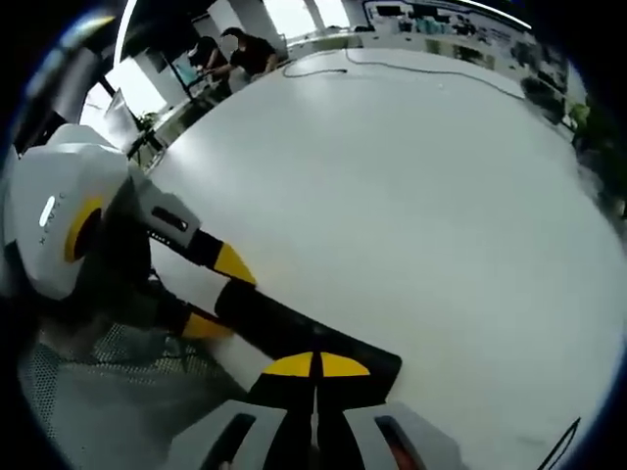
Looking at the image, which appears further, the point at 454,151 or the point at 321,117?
the point at 321,117

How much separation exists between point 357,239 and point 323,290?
0.162 feet

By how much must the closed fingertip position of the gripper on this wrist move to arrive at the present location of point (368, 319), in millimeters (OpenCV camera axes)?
(27, -10, 8)

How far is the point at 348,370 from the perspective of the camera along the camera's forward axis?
0.083 m

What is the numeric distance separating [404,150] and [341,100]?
19.5 centimetres

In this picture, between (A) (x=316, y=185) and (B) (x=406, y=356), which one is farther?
(A) (x=316, y=185)

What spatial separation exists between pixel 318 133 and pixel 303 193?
118 mm

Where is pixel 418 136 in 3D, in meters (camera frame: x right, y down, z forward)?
(0.130, -0.146, 0.203)

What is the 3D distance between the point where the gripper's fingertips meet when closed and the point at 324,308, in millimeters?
26

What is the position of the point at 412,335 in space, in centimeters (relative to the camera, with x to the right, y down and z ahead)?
(6.7, 5.5, 12.1)

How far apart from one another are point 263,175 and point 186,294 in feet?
0.553

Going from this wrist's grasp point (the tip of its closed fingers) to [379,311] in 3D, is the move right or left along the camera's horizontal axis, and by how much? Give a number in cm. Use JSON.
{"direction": "right", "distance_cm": 3.4}

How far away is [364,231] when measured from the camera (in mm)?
167

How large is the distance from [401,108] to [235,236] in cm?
30.4

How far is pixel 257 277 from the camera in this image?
17.7 centimetres

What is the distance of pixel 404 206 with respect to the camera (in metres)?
0.167

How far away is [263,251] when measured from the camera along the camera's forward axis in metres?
0.188

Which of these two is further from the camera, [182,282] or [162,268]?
[162,268]

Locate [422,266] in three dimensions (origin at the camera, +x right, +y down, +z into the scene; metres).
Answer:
(0.081, 0.010, 0.140)

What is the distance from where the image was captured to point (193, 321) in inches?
5.06

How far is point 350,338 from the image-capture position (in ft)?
0.413

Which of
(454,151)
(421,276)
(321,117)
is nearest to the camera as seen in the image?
(421,276)

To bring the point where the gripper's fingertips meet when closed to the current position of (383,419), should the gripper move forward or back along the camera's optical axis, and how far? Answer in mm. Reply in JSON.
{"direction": "back", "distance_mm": 78}

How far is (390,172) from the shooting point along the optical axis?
18.8 cm

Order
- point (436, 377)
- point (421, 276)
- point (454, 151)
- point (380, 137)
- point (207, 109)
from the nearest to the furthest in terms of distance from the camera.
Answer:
1. point (436, 377)
2. point (421, 276)
3. point (454, 151)
4. point (380, 137)
5. point (207, 109)

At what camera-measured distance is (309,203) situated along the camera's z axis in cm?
19.8

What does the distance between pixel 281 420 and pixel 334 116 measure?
0.351 meters
